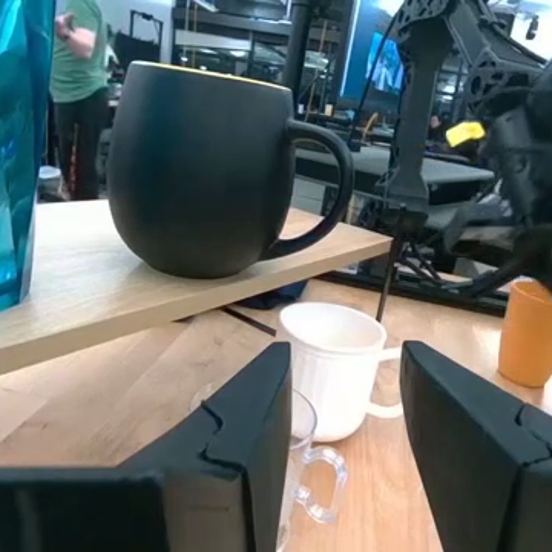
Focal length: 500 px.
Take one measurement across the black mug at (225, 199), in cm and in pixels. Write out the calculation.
Real size ≈ 10.2 cm
Endpoints: (212, 276), (246, 80)
Size in the image = √((246 - 212)² + (276 - 80)²) = 199 px
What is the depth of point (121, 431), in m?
0.377
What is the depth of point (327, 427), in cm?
38.8
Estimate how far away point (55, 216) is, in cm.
34.8
